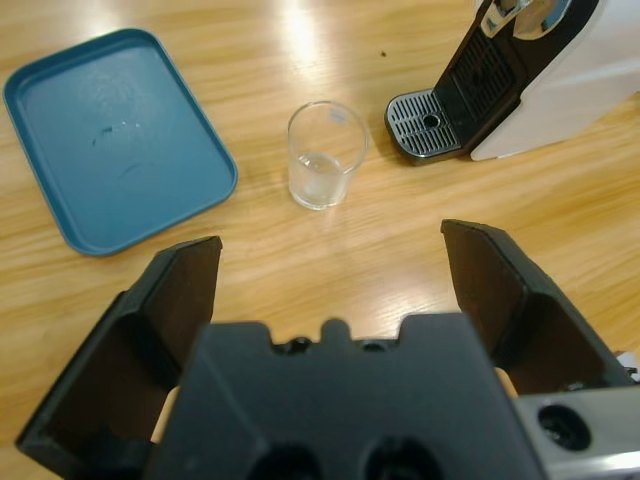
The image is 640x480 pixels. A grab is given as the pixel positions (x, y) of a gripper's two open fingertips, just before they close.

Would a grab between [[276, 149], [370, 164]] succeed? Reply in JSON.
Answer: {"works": true}

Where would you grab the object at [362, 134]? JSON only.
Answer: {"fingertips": [[279, 138], [370, 165]]}

